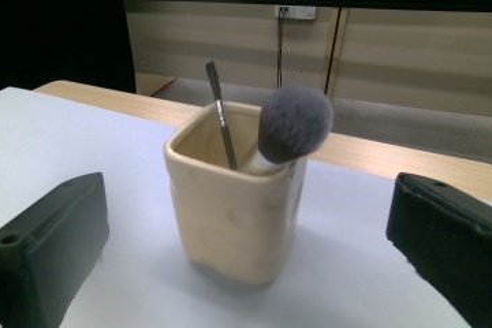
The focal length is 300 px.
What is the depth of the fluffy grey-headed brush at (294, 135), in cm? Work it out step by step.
True size ~ 2.9 cm
Edges: (259, 122), (318, 145)
Size in pixels = sqrt((318 - 259)**2 + (145 - 122)**2) = 63 px
Distance = focal length * true size / size in pixels = 300 * 2.9 / 63 = 13.8 cm
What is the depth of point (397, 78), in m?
1.247
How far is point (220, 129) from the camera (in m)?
0.236
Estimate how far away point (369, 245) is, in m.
0.250
